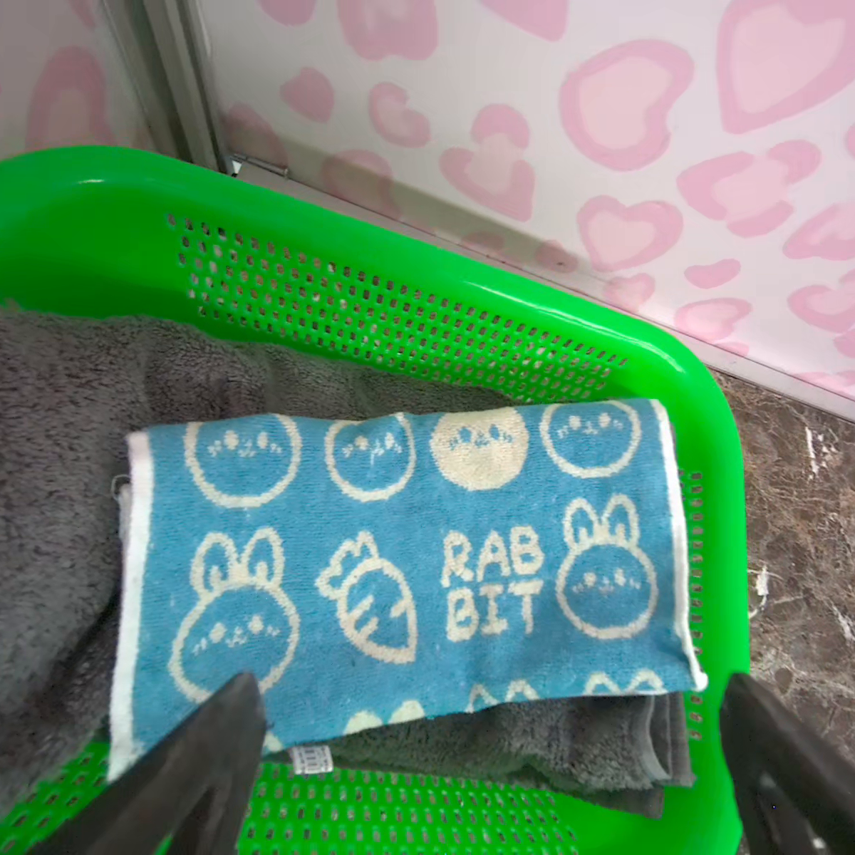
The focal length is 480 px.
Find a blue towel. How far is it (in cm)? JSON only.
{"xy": [417, 565], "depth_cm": 23.9}
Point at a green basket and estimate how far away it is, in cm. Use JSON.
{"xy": [99, 233], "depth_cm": 21.4}
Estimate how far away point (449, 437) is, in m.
0.246
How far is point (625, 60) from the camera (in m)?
0.242
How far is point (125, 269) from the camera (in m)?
0.231
